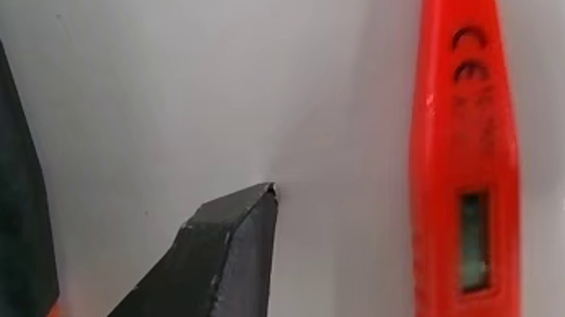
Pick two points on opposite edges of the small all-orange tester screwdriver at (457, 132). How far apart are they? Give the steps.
Physical size ≈ 1.6 cm
Edges: (412, 132), (514, 132)
Apparent size = 514 − 412 = 102 px
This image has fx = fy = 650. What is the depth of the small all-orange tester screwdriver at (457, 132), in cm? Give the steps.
Distance = focal length × physical size / apparent size = 650 × 1.6 / 102 = 10.2 cm
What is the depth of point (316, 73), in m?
0.100
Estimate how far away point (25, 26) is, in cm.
9.2
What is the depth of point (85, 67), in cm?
9.4
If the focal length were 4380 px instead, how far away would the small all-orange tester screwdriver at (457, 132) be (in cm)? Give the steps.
Distance = focal length × physical size / apparent size = 4380 × 1.6 / 102 = 68.7 cm
